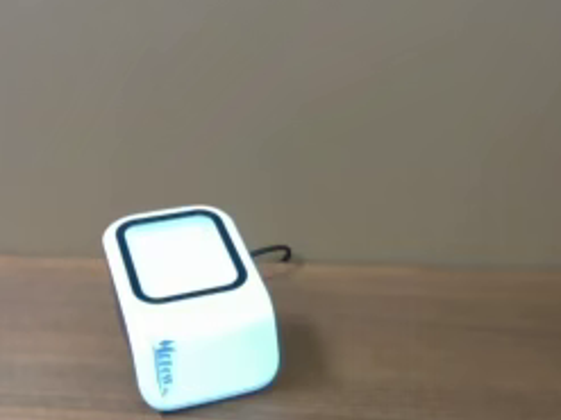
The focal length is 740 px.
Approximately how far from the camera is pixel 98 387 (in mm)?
476

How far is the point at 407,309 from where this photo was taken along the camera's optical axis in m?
0.553

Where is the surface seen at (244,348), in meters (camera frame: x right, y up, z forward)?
(-0.022, -0.086, 0.448)

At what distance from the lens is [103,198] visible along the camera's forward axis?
2.154ft

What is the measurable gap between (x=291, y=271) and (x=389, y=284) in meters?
0.088

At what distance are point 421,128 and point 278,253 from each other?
6.42 inches

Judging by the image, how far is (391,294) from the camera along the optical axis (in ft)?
1.899

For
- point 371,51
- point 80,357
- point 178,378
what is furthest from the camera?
point 371,51

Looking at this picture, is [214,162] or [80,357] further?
[214,162]

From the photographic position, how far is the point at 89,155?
2.111 feet

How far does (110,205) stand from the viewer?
65.7 cm

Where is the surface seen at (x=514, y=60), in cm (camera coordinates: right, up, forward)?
(17.4, 11.0, 55.3)

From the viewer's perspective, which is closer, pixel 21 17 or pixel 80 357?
pixel 80 357

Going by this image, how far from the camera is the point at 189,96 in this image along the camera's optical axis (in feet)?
1.998

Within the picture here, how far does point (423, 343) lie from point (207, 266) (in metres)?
0.159

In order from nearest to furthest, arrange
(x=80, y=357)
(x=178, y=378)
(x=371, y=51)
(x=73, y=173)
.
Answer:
(x=178, y=378) → (x=80, y=357) → (x=371, y=51) → (x=73, y=173)

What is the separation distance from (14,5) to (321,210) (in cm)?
29.5

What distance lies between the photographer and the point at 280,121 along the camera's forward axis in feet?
1.978

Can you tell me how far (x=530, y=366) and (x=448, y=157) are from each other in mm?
188

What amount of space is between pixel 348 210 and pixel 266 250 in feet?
0.268

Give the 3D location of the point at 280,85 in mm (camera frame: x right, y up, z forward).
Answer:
(1, 97, 592)

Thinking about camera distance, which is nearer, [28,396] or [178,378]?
[178,378]

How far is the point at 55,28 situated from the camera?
0.610 metres
